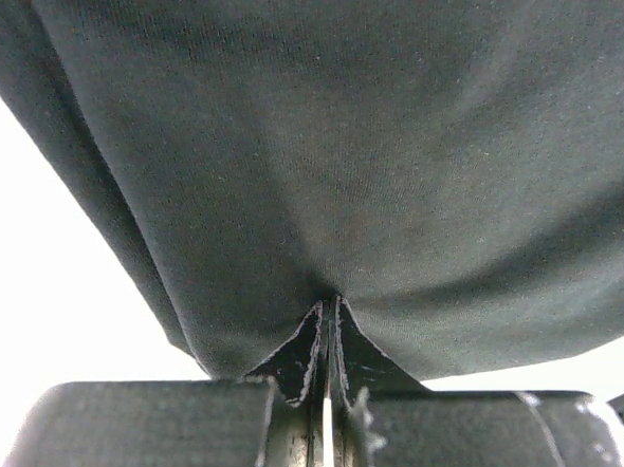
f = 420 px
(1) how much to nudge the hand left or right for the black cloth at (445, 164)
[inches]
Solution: Right by 1.2 inches.
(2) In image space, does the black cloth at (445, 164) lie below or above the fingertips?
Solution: Above.
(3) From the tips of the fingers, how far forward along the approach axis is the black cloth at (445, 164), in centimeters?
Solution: 0.5 centimeters.
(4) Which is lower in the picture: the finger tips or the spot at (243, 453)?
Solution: The spot at (243, 453).
